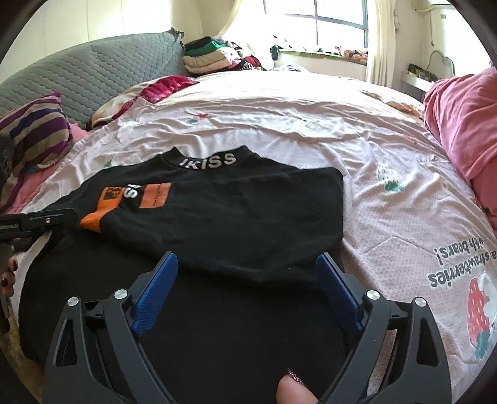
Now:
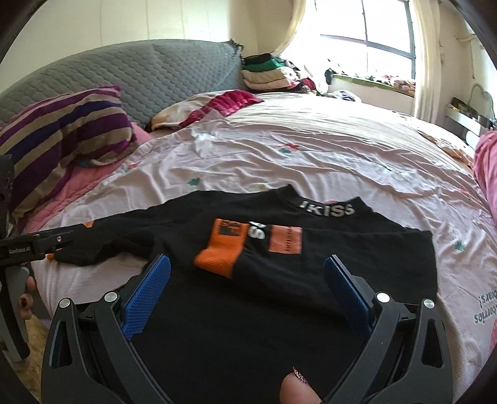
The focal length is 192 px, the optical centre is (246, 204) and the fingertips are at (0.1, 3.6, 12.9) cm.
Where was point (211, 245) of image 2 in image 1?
[97, 209]
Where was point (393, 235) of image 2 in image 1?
[276, 176]
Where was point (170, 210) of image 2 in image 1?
[81, 189]
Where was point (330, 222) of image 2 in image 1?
[206, 174]
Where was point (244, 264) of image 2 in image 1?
[109, 220]
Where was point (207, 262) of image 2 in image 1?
[86, 222]
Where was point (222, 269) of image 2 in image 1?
[95, 226]
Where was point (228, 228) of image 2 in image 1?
[111, 194]
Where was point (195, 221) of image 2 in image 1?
[92, 193]
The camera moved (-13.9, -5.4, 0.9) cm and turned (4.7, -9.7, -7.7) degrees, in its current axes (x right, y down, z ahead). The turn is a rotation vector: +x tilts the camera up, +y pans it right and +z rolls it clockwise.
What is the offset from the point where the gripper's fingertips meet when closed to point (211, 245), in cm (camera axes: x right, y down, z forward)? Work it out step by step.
Same point in image 1: (97, 209)
Lens distortion: too large to triangulate
Depth ≈ 25.1 cm
Right of the camera ≈ -4.8 cm
Down from the camera ≈ 5.5 cm
From the fingertips = (right, down, depth) - fingertips = (-4.8, 5.5, 25.1) - (0.1, 3.6, 12.9) = (-4.9, 1.9, 12.2) cm
Is that point where the fingertips would close? no
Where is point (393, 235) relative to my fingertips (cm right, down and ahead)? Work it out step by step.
Same point in image 1: (276, 176)
Lens distortion: too large to triangulate
Depth ≈ 22.0 cm
Right of the camera ≈ 21.8 cm
Down from the camera ≈ 4.7 cm
From the fingertips = (right, down, depth) - fingertips = (21.8, 4.7, 22.0) - (0.1, 3.6, 12.9) = (21.7, 1.1, 9.1) cm
Is that point where the fingertips would close? no
